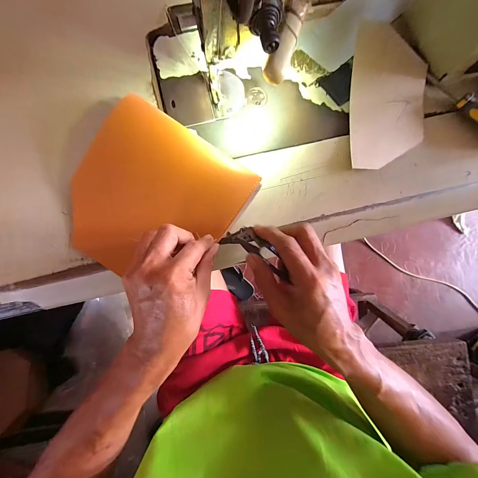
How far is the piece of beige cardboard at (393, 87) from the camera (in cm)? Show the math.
Edges: (383, 22), (375, 169)
True span ~ 18.5 cm
Span in pixels = sqrt((383 - 375)**2 + (169 - 22)**2) = 147 px
Focal length ~ 240 px
Depth = focal length * true span / span in pixels = 240 * 18.5 / 147 = 30.2 cm
